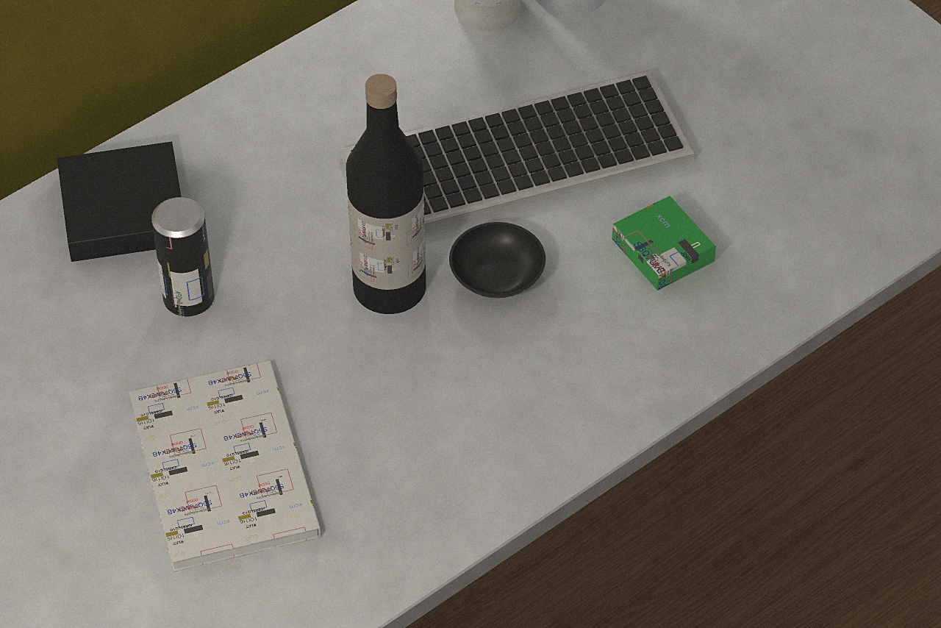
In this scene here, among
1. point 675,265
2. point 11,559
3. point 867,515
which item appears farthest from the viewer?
point 867,515

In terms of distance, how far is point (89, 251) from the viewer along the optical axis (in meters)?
2.885

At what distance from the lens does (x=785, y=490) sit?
3665 millimetres

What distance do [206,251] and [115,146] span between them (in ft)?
0.876

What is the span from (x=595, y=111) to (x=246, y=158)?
0.382 metres

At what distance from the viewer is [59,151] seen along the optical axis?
3.388 m

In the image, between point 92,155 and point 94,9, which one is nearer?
point 92,155

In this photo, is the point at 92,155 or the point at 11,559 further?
the point at 92,155

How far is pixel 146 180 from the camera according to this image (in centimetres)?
292.3

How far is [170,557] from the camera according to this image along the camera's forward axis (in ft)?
8.720

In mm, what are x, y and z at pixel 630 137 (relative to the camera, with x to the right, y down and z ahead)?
(172, -190, 2976)

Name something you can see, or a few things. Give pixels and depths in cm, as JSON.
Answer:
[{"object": "box", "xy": [115, 198], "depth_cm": 290.7}, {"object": "can", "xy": [183, 257], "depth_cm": 276.6}]

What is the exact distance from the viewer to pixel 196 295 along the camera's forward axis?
2.818 m

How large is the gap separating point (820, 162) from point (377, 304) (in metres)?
0.515

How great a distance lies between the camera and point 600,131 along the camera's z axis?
9.782 ft

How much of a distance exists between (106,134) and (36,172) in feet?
0.340

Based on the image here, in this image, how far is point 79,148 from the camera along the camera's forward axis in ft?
11.185

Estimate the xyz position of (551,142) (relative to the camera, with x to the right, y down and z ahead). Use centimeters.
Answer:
(8.8, -18.5, 297.7)
